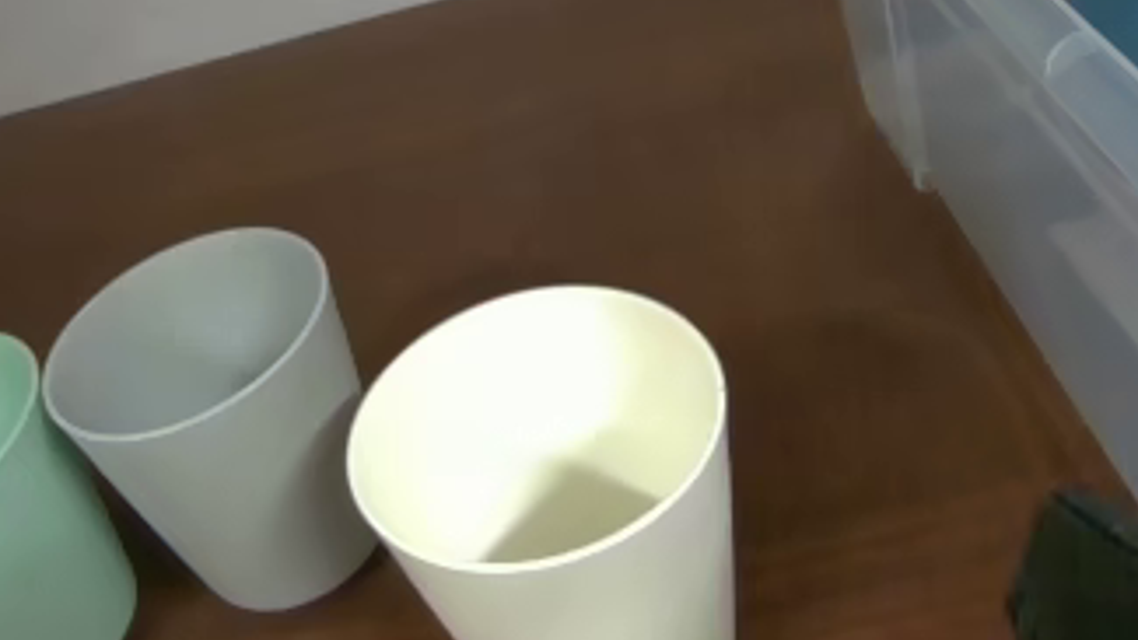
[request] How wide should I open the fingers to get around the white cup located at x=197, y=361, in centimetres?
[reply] Just about 6.8 cm.
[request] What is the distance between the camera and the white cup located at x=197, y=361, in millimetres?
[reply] 327 mm or so.
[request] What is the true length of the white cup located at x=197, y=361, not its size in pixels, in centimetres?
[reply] It's 9.9 cm long.
